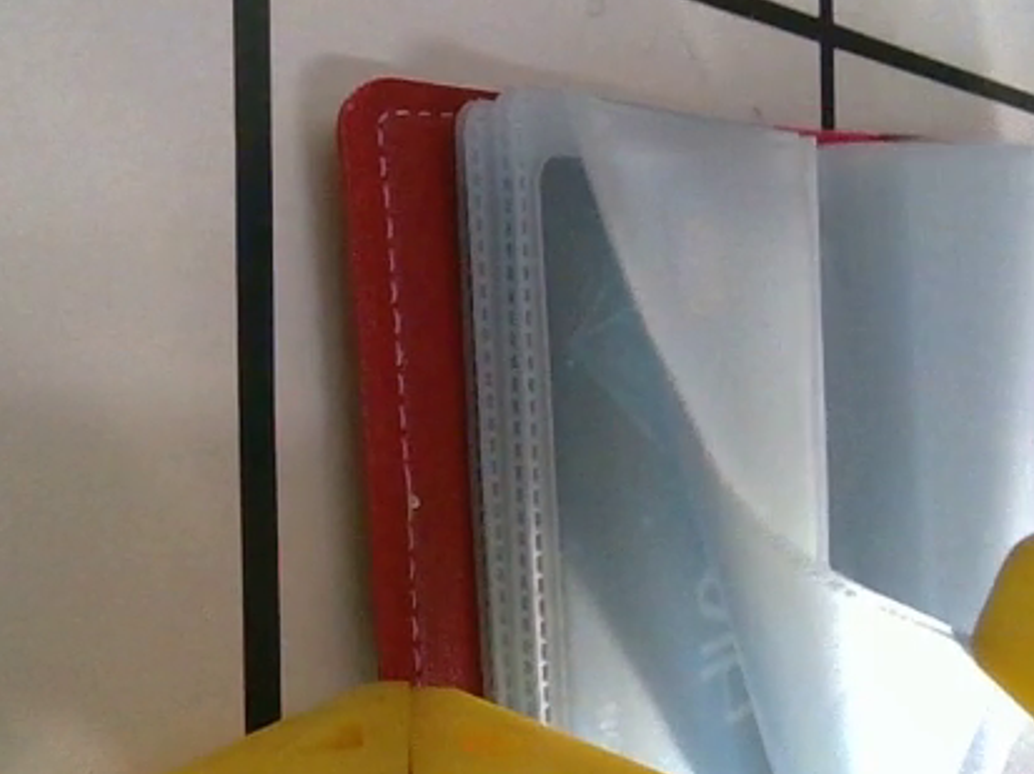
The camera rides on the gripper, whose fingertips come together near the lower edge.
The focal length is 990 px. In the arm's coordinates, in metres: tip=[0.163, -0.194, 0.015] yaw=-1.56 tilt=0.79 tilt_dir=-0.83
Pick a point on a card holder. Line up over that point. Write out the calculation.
Card holder: at (406, 399)
Where the gripper would land: (352, 715)
Gap right in the image ≈ 0.002 m
Gap up in the image ≈ 0.032 m
Image right, in the arm's axes = (cos(yaw), sin(yaw)) = (cos(-1.56), sin(-1.56)) = (0.011, -1.000)
Image up, in the arm's axes = (-sin(yaw), cos(yaw)) = (1.000, 0.011)
Move = gap right × image right + gap up × image up = 0.002 × (0.011, -1.000) + 0.032 × (1.000, 0.011) = (0.032, -0.002) m
New position = tip + move = (0.163, -0.194) + (0.032, -0.002) = (0.195, -0.196) m
Length of the move = √(0.032² + (-0.002)²) = 0.032 m
Already lined up (within 0.02 m)? 0.032 ≥ 0.02, so no
